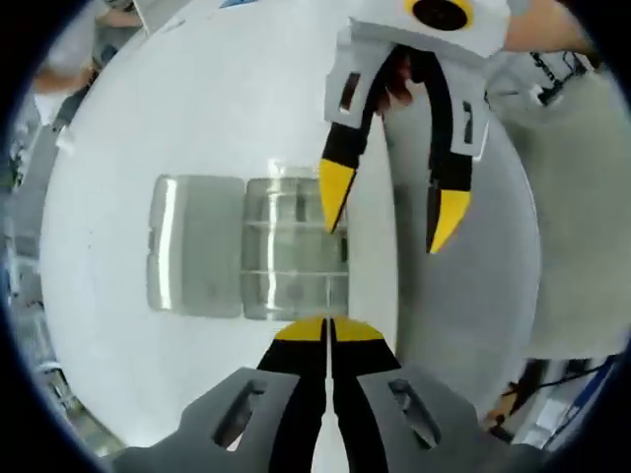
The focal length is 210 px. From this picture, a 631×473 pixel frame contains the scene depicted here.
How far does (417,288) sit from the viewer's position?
27.9cm

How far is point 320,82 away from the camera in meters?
0.321

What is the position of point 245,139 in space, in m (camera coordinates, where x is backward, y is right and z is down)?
(-0.288, -0.121, -0.137)

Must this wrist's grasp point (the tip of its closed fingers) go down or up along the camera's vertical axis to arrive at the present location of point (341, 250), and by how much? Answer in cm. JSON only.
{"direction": "up", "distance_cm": 2.5}

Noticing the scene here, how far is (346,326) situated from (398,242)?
245mm

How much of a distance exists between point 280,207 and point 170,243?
5.96 inches

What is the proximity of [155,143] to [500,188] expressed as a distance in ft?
1.816

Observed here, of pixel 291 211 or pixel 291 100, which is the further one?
pixel 291 100

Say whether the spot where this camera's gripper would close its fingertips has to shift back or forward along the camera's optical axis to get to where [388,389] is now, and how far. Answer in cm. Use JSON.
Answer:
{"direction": "back", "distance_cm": 7.7}

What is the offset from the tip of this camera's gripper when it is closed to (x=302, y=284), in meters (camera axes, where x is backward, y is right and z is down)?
(-0.137, -0.026, 0.021)

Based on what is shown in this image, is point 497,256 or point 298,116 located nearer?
point 497,256

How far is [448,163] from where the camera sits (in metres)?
0.101

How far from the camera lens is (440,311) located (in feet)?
0.786

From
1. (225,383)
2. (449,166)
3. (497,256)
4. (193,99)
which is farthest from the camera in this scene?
(193,99)

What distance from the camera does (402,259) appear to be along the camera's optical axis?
0.305 meters

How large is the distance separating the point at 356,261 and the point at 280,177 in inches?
6.08

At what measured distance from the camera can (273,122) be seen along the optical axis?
0.974ft

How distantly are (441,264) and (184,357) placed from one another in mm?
407

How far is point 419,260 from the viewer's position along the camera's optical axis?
28.3 cm

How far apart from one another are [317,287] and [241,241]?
0.112m

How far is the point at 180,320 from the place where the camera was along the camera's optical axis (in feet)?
0.767

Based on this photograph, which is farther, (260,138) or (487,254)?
(260,138)

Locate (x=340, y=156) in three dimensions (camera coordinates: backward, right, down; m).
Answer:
(-0.116, 0.010, -0.041)

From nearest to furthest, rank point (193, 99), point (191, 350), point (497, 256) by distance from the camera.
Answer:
point (497, 256)
point (191, 350)
point (193, 99)

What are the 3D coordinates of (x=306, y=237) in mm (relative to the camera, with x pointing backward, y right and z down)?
(-271, -23, 13)

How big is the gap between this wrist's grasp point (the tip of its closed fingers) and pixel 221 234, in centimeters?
16.0

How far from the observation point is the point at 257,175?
11.03 inches
